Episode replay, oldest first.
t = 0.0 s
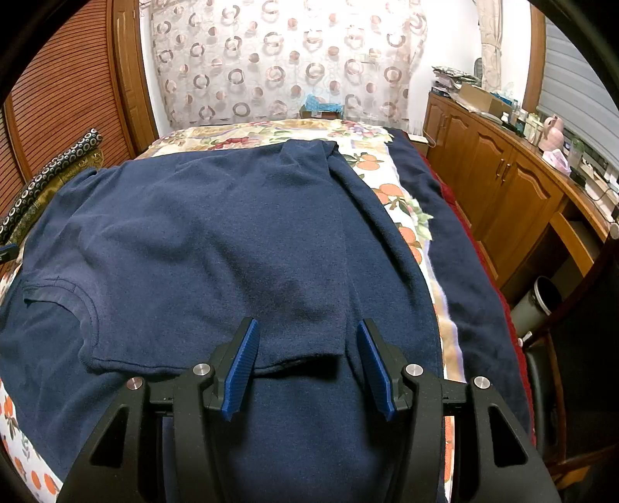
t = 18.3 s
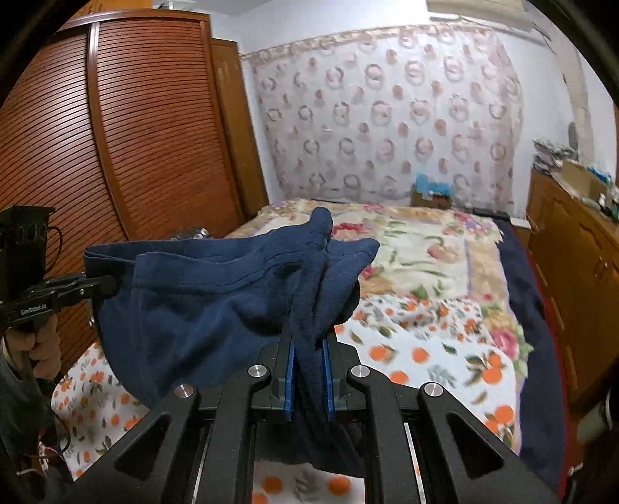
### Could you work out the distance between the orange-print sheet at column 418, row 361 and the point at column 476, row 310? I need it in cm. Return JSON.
{"estimate_cm": 44.4}

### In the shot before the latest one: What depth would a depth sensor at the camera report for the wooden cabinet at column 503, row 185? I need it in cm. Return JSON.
{"estimate_cm": 83.7}

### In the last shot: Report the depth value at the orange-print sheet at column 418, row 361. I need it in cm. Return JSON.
{"estimate_cm": 25.6}

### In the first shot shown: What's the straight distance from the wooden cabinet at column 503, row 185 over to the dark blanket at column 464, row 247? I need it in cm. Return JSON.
{"estimate_cm": 67.9}

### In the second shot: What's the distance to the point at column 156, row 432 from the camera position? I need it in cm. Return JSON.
{"estimate_cm": 5.3}

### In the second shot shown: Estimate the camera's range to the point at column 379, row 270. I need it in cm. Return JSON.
{"estimate_cm": 82.4}

